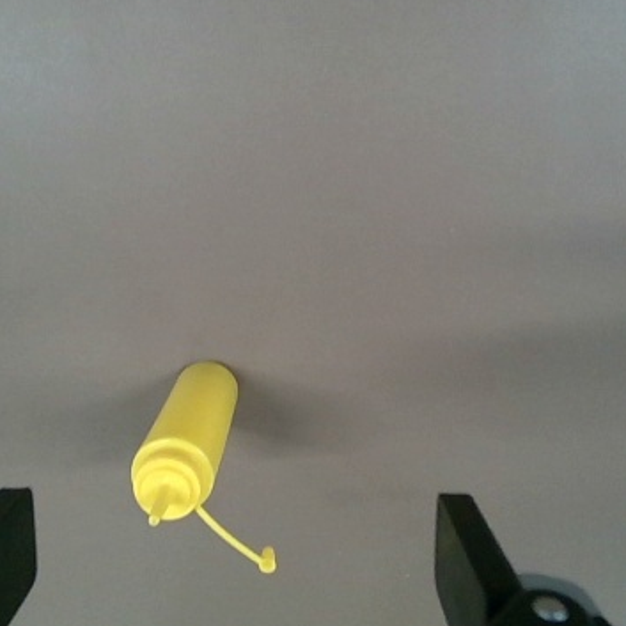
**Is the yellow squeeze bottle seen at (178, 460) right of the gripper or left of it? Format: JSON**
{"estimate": "left"}

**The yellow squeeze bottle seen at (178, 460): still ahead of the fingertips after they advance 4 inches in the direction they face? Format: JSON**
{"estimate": true}

